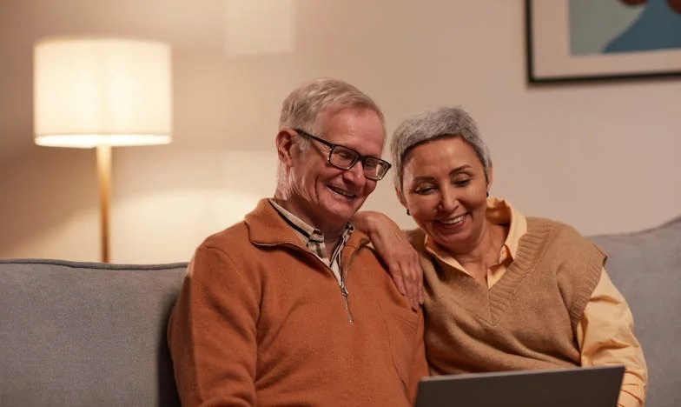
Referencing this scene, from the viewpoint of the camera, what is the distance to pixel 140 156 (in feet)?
9.92

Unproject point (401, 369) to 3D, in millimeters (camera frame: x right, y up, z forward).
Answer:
(130, -352, 1901)

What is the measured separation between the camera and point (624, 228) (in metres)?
2.95

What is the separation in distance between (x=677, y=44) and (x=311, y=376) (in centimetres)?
183

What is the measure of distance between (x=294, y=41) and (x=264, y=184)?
49cm

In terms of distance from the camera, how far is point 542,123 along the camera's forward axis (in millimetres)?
2953

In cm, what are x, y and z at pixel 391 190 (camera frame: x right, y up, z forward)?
(17, 4, 297)

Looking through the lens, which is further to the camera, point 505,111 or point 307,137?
point 505,111

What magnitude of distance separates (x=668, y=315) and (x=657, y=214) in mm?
796

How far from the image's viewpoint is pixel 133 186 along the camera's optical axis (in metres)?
3.02

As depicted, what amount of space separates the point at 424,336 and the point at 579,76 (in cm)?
126

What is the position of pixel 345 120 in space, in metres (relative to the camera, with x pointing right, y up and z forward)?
(0.01, 0.17, 1.86)

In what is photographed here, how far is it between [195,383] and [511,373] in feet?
1.89

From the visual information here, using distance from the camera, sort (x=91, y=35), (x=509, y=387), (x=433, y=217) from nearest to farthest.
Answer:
1. (x=509, y=387)
2. (x=433, y=217)
3. (x=91, y=35)

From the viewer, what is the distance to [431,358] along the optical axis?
2.06 meters

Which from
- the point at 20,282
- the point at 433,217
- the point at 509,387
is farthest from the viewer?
the point at 433,217

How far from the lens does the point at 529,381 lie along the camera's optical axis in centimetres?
141

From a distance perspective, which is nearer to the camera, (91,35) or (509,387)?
(509,387)

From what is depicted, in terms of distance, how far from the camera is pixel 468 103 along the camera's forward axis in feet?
9.72

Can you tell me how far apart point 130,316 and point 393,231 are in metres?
0.64

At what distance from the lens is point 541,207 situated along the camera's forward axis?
9.77ft

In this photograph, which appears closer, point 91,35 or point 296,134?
point 296,134

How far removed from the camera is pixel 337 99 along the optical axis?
1870mm
